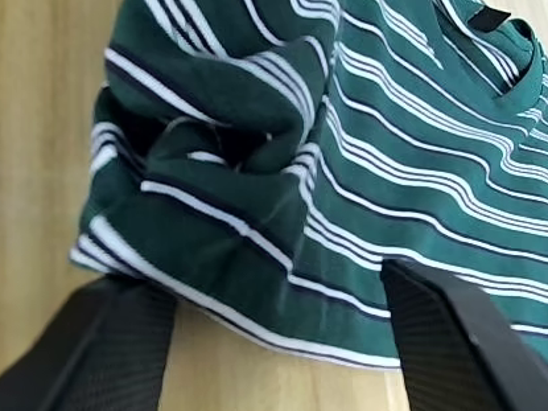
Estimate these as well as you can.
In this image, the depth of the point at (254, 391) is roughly 4.6 in.
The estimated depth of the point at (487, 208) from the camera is 8.1 in.
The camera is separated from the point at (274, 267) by 3.9 in.
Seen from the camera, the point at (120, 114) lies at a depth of 3.7 in.
